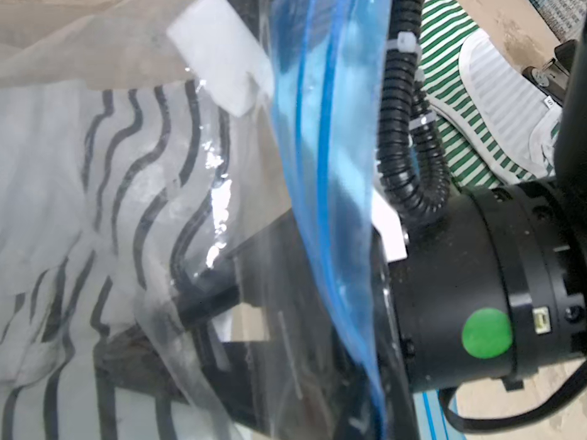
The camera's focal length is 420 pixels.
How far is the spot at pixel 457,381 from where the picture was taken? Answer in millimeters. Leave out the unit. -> 122
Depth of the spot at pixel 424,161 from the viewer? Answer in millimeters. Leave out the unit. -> 114
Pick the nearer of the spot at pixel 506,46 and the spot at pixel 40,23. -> spot at pixel 40,23
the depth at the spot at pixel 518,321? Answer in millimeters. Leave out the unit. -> 111
